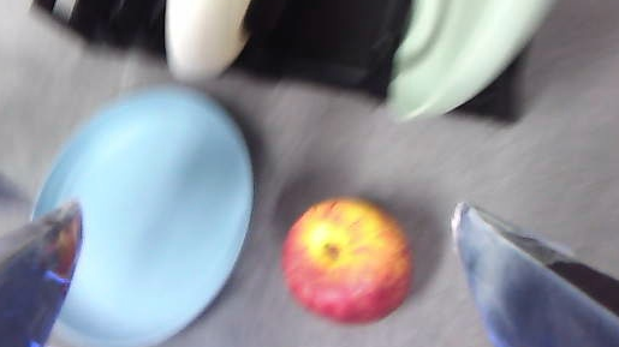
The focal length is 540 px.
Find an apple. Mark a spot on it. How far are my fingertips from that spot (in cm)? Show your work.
Where the fingertips would meet: pixel (272, 218), depth ≈ 13.4 cm
Apple: pixel (347, 262), depth ≈ 29.8 cm
Forward = object depth − fingertip depth = 29.8 − 13.4 = 16.4 cm
Right of the fingertips ≈ 4.1 cm
Down from the fingertips ≈ 5.6 cm
Total distance = √(forward² + right² + down²) = √(16.4² + 4.1² + 5.6²) = 17.8 cm
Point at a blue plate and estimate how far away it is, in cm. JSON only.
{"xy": [158, 169], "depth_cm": 44.5}
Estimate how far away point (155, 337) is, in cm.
36.8
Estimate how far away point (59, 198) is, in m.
0.455
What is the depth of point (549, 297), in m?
0.098
